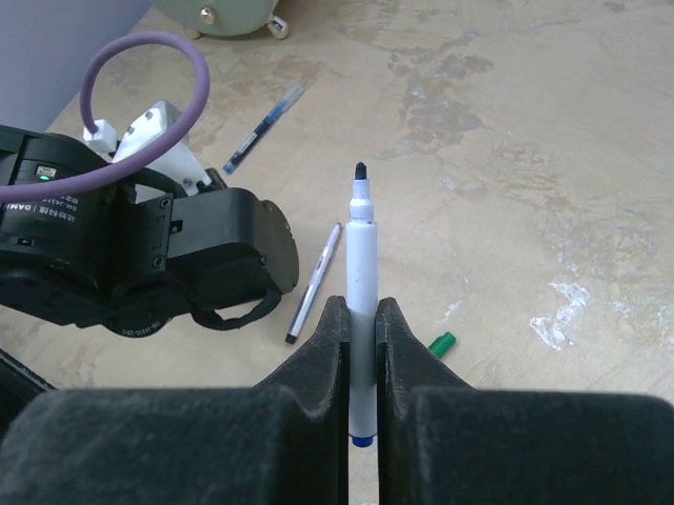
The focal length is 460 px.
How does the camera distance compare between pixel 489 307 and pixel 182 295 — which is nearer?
pixel 182 295

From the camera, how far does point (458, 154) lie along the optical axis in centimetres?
46.3

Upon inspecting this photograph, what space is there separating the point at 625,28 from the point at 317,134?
356mm

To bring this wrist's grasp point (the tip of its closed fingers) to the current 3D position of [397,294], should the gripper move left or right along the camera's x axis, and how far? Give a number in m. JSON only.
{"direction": "right", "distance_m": 0.047}

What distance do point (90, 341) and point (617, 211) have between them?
0.546 metres

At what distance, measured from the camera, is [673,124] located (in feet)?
1.322

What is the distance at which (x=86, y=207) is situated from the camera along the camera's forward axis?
0.749 feet

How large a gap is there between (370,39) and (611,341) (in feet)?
1.492

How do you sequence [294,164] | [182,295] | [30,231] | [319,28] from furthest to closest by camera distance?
[319,28], [294,164], [182,295], [30,231]

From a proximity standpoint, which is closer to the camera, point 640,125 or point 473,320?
point 473,320

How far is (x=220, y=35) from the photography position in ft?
2.252

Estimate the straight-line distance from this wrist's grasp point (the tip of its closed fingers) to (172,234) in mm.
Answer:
139

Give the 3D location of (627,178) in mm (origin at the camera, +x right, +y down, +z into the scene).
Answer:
(265, -68, 395)

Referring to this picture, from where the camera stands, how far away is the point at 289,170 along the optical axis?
52.5 cm

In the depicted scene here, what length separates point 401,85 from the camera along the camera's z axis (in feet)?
1.742

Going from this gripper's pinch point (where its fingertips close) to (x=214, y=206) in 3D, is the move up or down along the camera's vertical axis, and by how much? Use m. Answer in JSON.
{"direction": "up", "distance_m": 0.042}

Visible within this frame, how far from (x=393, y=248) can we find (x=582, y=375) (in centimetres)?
19.6

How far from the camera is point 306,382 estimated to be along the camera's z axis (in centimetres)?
8.0

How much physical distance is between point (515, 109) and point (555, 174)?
0.297ft

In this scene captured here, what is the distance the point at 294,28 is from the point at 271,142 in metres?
0.200

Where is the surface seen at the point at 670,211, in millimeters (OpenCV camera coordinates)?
(287, -35, 369)

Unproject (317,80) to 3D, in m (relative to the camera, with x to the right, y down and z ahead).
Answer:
(-0.024, -0.217, 0.579)

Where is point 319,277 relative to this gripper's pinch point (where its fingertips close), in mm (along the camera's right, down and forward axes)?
(-25, 6, 293)

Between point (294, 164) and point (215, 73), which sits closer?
point (294, 164)

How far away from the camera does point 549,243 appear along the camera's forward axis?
0.392 meters

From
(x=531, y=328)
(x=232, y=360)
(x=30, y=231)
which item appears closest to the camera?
(x=30, y=231)

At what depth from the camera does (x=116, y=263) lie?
24.7 cm
